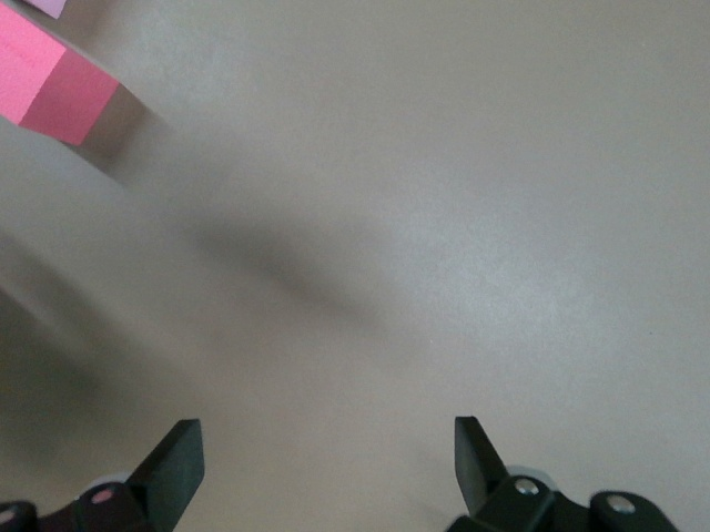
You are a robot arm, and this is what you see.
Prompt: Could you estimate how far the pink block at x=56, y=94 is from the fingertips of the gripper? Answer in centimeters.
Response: 28.7

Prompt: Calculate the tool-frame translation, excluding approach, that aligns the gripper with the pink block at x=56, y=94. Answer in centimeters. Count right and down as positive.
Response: [-19.0, -16.1]

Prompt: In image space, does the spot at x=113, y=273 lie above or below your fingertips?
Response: above

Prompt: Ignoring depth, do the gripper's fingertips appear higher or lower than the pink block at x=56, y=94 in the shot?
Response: lower

